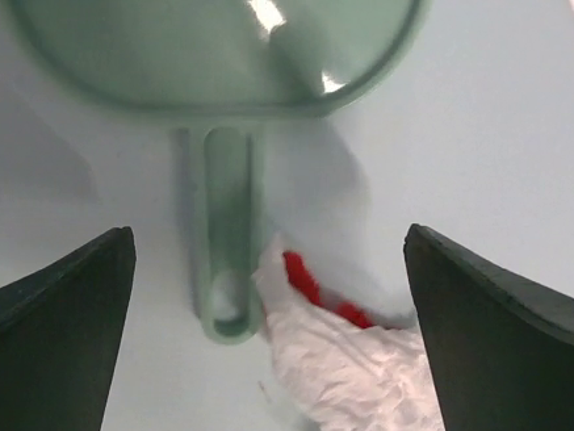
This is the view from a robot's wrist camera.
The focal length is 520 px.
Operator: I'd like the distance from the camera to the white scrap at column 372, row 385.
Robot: About 172 mm.
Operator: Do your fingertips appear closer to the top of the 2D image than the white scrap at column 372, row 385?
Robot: Yes.
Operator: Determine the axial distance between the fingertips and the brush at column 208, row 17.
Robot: About 46 mm.
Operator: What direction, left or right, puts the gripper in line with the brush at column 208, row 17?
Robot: Left.
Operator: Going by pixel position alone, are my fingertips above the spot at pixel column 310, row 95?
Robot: No.
